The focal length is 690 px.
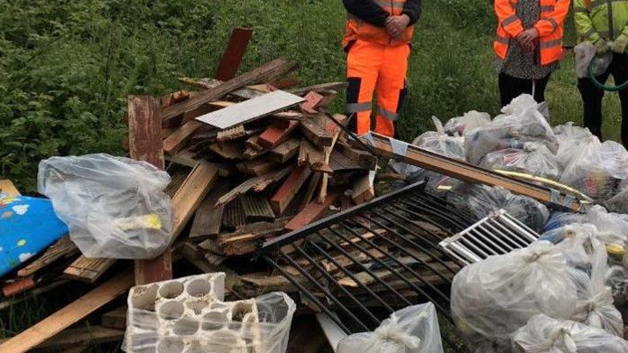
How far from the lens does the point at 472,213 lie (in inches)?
171

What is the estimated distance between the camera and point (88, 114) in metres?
4.58

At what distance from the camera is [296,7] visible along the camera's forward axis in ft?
30.0

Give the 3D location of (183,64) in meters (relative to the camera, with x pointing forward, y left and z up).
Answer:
(6.09, 1.17, 1.01)

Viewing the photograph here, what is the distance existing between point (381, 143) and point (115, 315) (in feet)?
6.56

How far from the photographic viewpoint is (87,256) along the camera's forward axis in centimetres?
314

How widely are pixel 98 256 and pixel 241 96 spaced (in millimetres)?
1857

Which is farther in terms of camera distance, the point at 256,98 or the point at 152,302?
the point at 256,98

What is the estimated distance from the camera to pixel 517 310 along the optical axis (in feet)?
10.0

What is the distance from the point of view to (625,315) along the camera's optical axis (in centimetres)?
361

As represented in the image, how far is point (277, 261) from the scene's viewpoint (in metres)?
3.58

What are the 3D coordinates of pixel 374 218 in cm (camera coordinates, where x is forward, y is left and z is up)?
(420, -37, -25)

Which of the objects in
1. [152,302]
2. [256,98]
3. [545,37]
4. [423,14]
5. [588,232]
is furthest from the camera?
[423,14]

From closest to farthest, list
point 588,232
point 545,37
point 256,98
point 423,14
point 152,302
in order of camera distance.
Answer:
point 152,302 < point 588,232 < point 256,98 < point 545,37 < point 423,14

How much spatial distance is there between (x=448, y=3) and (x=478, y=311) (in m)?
10.4

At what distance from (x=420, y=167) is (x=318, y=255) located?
1046 millimetres

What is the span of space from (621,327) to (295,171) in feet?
6.09

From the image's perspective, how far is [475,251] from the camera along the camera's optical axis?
12.5ft

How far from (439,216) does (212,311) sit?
72.5 inches

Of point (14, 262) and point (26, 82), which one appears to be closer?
point (14, 262)

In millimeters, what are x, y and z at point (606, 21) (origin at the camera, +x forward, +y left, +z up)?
(5987, -2480, 1322)

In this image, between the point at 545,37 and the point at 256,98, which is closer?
the point at 256,98

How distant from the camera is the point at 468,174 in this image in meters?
4.25
